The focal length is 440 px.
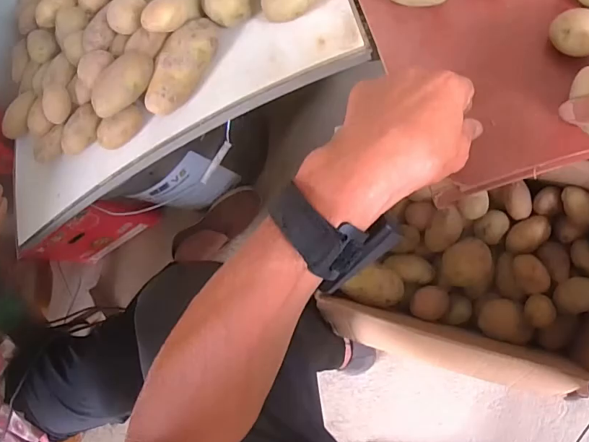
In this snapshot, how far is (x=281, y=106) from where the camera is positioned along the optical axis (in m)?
0.862

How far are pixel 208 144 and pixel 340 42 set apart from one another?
1.076 feet

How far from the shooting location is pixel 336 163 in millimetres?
255

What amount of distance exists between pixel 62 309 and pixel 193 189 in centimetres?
60.0

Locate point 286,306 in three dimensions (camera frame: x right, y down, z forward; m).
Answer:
(-0.005, 0.051, 0.264)

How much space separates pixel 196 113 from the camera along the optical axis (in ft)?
1.646

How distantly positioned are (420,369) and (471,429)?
0.151m

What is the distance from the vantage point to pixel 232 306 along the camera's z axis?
0.258 meters

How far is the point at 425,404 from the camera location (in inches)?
28.86

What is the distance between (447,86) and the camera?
0.271 m

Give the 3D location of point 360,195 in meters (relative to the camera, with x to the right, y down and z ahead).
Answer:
(0.036, -0.014, 0.244)

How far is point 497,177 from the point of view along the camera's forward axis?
14.31 inches

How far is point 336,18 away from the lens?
1.521ft

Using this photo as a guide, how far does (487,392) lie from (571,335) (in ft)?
0.636

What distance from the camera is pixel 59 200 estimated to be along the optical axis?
57.0 cm

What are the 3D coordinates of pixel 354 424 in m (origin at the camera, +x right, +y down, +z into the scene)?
(0.103, 0.387, 0.782)
